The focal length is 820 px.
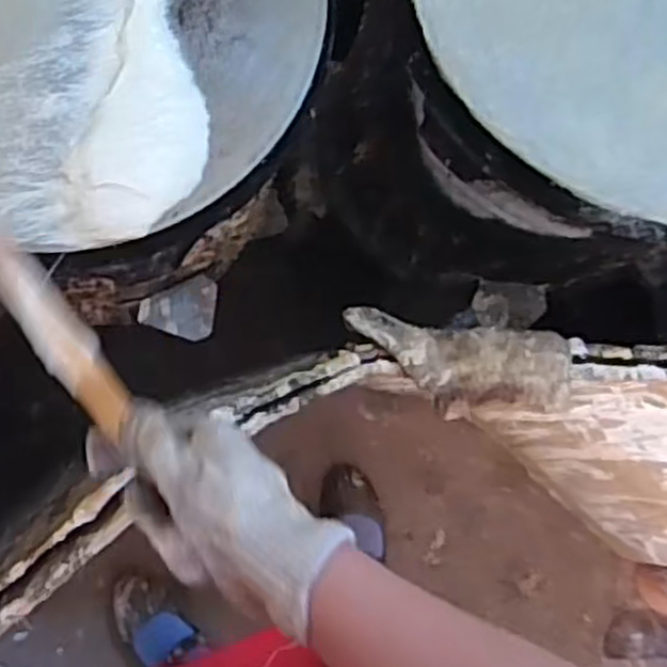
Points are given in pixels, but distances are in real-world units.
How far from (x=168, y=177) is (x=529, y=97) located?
0.26 metres

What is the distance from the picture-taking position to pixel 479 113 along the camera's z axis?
0.59m

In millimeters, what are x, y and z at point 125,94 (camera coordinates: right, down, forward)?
(-140, -161, 523)

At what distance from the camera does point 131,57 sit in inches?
20.75

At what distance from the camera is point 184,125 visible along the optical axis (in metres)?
0.53

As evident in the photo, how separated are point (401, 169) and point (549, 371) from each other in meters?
0.23

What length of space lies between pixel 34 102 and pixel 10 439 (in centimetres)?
80.5

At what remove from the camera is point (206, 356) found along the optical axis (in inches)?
55.43

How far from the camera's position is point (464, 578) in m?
1.44

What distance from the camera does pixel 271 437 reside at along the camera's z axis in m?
1.43

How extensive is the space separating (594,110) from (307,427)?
0.92 meters

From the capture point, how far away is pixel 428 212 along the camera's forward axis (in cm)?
79.1

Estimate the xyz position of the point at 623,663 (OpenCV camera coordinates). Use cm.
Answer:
(42.6, 49.6, 148.8)

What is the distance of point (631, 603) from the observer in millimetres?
1508

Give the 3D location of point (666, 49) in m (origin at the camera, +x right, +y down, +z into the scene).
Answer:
(0.226, -0.202, 0.612)

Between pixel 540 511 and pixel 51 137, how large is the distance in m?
1.16

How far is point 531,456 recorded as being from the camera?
4.793 ft
